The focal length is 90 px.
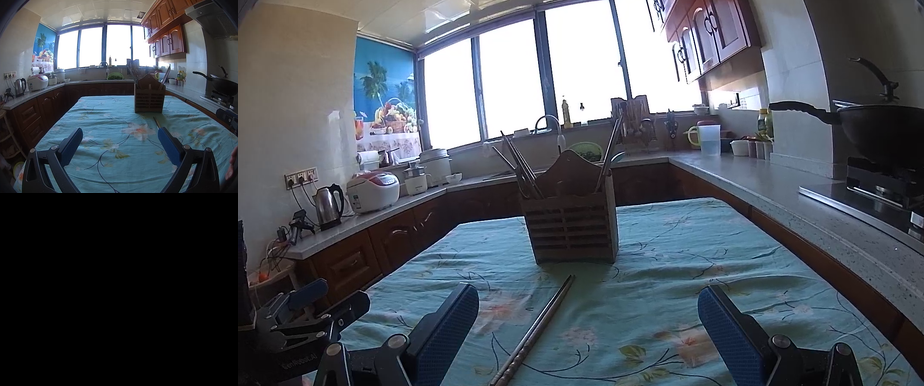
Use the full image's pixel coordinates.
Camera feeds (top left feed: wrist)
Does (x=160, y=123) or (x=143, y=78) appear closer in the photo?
(x=160, y=123)

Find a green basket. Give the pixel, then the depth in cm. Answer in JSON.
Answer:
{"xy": [115, 76], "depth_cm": 178.9}

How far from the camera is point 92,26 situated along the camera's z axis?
1.659 meters

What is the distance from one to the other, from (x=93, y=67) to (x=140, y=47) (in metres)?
1.277

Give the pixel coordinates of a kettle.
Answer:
[20,87]

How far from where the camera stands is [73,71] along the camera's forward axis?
1.938 m

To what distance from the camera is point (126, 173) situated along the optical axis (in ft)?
0.534

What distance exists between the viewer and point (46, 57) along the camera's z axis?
1415 mm

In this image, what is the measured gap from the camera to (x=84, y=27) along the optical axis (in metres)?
1.636

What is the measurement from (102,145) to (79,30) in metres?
2.597

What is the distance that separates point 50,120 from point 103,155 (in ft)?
3.792

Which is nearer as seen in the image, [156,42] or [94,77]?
[156,42]

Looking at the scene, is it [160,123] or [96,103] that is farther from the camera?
[96,103]

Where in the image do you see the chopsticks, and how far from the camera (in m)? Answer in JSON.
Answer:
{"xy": [156, 122], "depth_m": 0.365}

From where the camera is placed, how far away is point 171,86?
98.3 centimetres

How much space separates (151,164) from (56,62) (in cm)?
266.0

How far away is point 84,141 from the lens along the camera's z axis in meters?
0.265

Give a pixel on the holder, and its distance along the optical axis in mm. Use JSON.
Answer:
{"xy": [149, 97], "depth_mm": 431}

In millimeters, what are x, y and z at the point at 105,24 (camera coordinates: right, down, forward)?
(-339, -1909, 1688)

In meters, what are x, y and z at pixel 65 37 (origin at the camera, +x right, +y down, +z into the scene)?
(-1.392, -1.692, 1.701)

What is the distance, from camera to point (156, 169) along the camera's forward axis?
164 millimetres
